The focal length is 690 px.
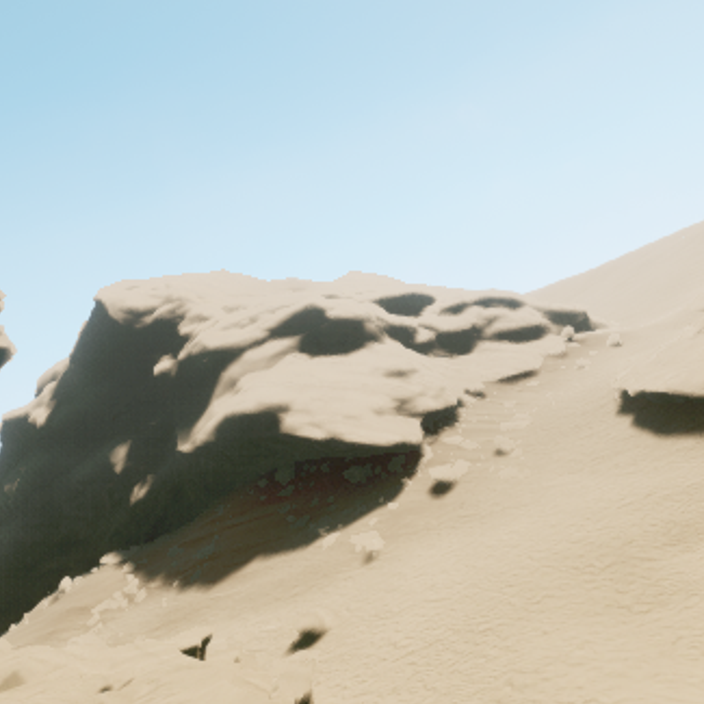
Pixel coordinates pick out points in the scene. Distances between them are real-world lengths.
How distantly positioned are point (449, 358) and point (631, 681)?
3545 centimetres

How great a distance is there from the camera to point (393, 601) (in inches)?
1116

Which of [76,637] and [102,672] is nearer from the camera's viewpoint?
[102,672]

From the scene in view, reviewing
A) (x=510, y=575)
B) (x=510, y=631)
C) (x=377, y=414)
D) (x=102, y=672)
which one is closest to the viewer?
(x=102, y=672)

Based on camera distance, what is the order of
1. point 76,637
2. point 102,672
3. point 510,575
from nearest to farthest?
1. point 102,672
2. point 510,575
3. point 76,637

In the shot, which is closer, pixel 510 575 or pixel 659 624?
pixel 659 624

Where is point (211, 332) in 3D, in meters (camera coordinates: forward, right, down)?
(53.93, -10.44, -1.95)

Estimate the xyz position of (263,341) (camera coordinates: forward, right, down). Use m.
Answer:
(52.17, -6.32, -1.25)

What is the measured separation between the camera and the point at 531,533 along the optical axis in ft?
95.3

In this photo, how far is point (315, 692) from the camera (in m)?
24.0

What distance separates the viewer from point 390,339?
168 feet

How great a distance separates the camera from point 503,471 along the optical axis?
3659 cm

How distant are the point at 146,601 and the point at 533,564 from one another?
22781 mm

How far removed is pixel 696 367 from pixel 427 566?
1573 cm

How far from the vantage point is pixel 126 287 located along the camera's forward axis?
65.3m

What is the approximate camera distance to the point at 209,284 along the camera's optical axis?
2475 inches

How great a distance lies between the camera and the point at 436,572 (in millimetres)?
29253

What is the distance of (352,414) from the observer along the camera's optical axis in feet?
137

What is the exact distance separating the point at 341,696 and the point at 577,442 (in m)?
19.1

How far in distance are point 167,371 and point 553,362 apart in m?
28.9

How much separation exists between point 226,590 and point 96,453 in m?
20.7

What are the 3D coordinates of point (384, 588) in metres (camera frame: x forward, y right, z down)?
(30.01, 1.45, 9.01)

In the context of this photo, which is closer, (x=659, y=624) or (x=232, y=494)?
(x=659, y=624)
